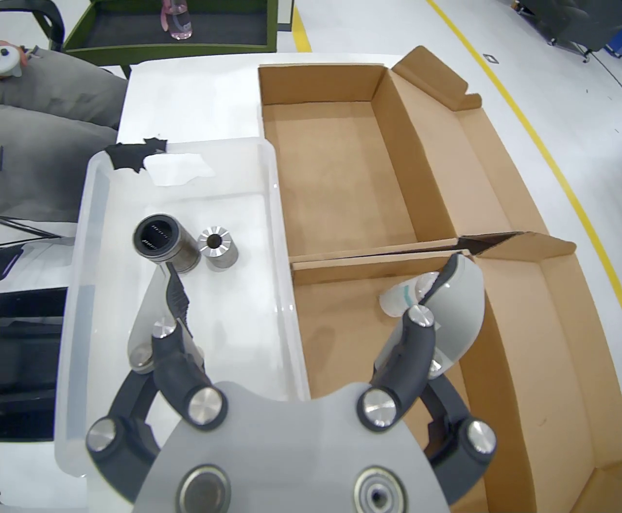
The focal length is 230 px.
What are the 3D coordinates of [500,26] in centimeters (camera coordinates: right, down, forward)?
(195.9, -217.5, 196.5)

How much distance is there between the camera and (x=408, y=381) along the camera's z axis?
6.8 centimetres

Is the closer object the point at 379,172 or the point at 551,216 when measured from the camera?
the point at 379,172

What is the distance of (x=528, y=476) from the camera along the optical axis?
19.3cm

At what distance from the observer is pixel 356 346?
28.5 cm

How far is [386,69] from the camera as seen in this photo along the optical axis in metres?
0.371

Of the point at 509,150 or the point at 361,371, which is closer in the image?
the point at 361,371

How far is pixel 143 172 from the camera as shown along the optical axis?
27.5 centimetres

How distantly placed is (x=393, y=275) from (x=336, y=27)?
2.039 m

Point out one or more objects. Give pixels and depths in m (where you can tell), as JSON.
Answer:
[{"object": "silver collet", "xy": [216, 245], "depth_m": 0.278}, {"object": "black linear bearing", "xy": [160, 241]}]

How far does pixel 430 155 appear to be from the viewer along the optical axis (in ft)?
1.034

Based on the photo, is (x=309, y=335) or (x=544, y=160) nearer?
(x=309, y=335)

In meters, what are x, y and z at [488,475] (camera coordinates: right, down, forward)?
(0.219, 0.267, 0.237)

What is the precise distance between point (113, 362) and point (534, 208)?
683 millimetres

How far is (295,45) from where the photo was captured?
1.427 meters

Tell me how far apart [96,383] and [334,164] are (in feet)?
1.406

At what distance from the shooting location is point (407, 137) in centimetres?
34.2

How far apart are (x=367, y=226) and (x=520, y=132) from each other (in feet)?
5.962
